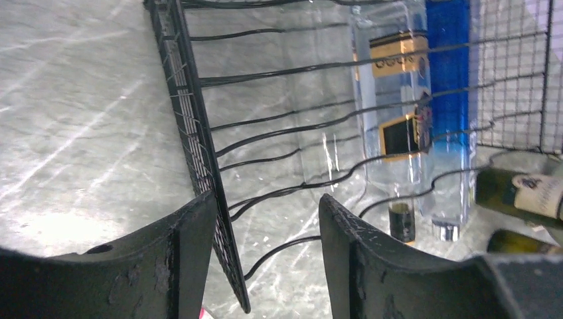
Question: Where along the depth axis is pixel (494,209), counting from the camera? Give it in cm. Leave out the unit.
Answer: 48

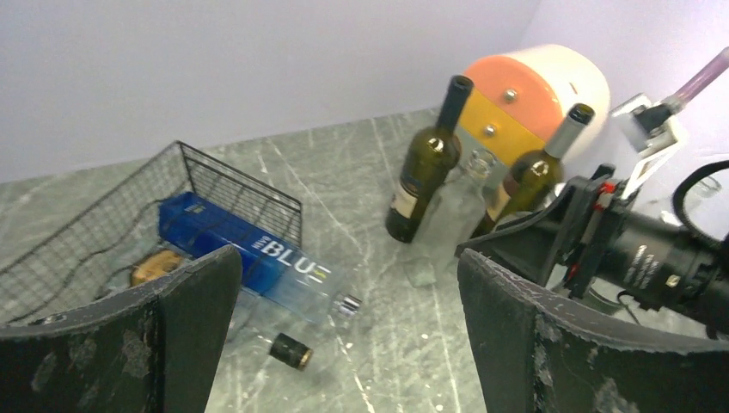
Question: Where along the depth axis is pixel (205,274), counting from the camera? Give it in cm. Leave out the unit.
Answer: 11

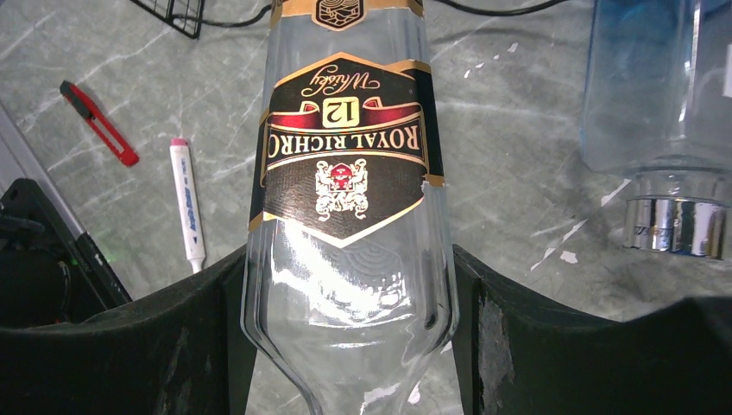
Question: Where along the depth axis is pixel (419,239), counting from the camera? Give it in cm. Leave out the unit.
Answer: 11

